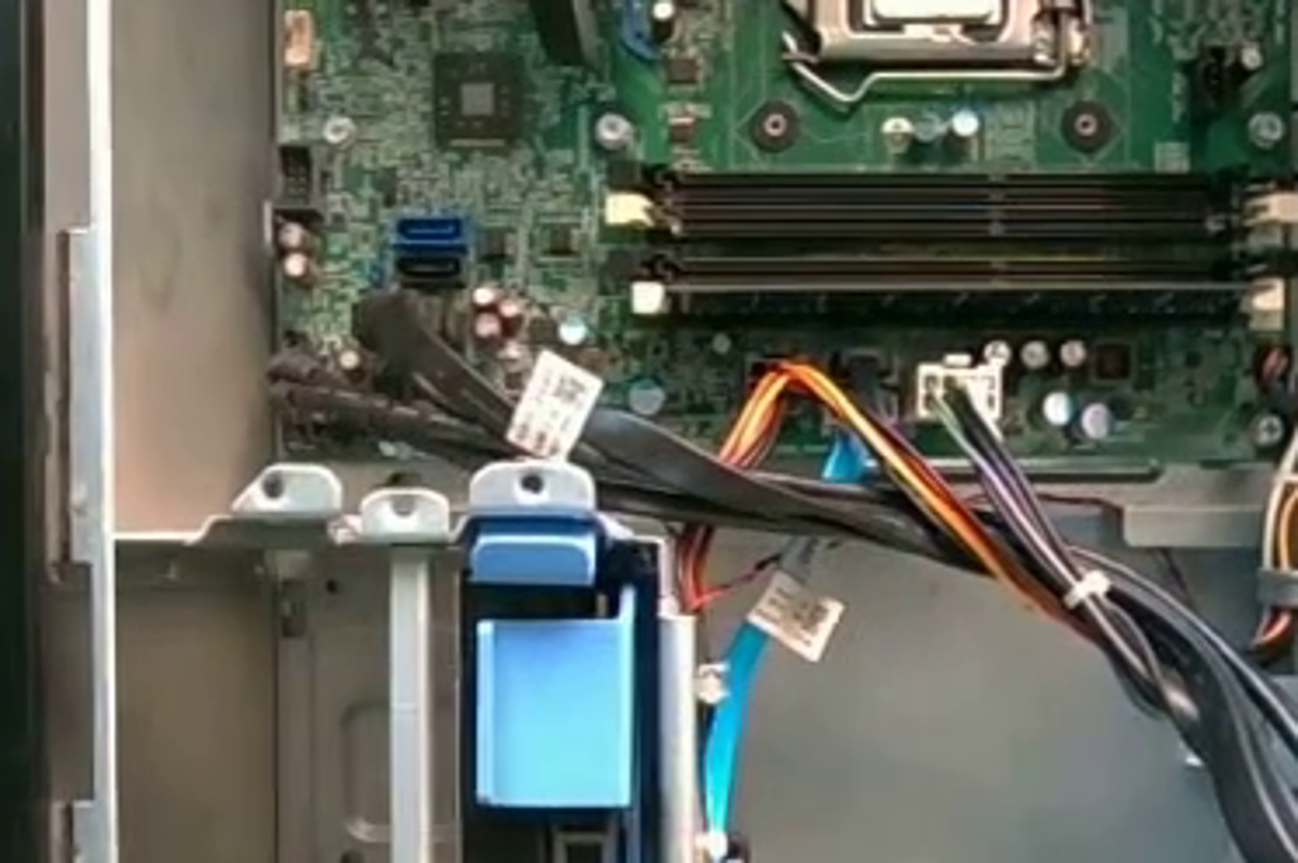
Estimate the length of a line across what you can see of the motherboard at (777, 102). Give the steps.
Actual span ≈ 24.5 cm
Edges: (280, 102), (1296, 102)
Span in pixels = 1296 - 280 = 1016 px
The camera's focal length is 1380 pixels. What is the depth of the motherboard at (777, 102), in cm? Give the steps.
Depth = focal length · actual span / span in pixels = 1380 · 24.5 / 1016 = 33.3 cm
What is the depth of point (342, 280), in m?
0.33
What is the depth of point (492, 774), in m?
0.19
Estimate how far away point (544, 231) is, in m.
0.33
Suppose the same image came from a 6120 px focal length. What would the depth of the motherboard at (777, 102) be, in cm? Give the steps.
Depth = focal length · actual span / span in pixels = 6120 · 24.5 / 1016 = 147.6 cm
